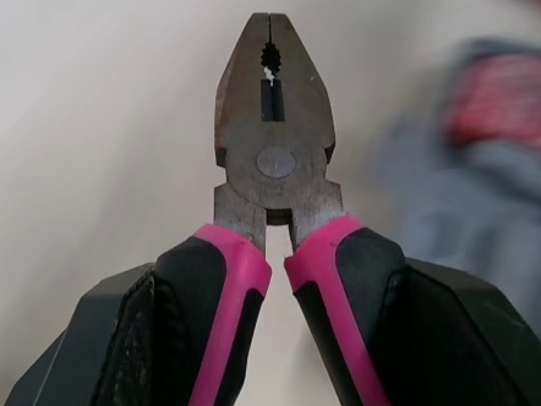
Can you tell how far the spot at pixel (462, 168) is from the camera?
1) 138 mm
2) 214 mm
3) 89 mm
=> 2
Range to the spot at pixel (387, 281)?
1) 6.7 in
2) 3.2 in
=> 2
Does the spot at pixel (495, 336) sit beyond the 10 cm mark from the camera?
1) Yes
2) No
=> 2
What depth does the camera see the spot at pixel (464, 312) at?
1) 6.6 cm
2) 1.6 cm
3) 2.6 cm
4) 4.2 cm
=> 1
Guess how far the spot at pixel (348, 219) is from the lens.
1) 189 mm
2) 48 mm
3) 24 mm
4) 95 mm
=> 4
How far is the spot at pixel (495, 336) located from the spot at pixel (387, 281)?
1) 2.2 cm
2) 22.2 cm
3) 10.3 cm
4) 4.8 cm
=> 1
